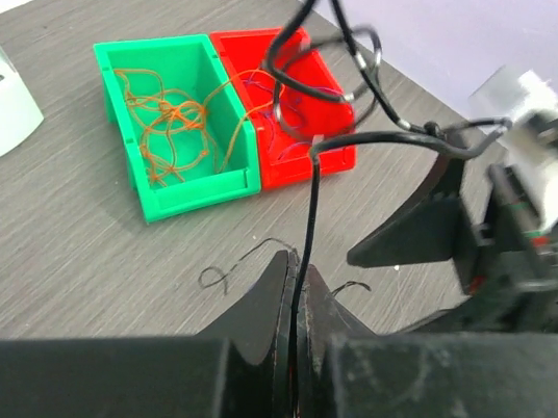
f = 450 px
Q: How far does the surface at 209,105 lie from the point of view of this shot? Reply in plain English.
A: About 51.6 cm.
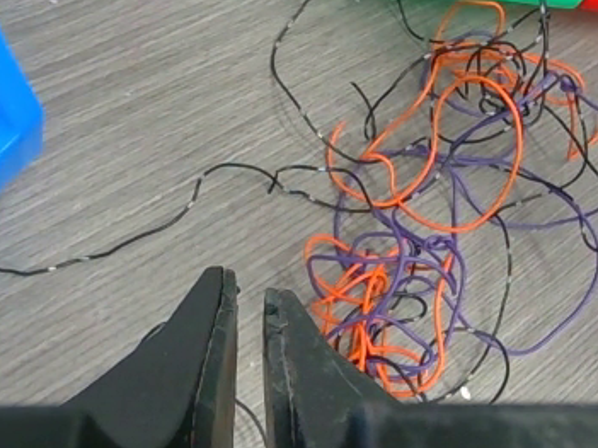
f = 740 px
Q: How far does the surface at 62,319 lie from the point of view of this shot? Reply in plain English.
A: About 28.2 cm.
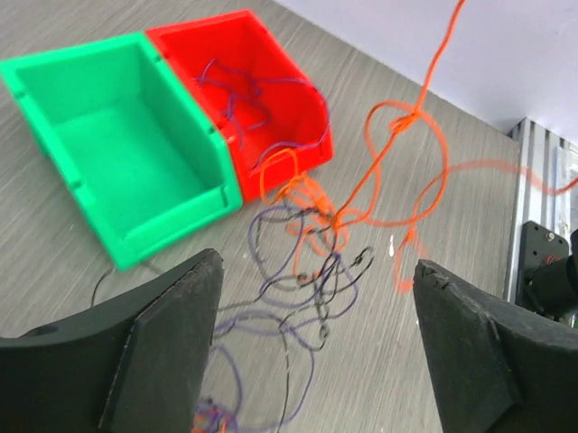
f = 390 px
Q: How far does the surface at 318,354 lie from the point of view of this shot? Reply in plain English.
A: About 36.1 cm.
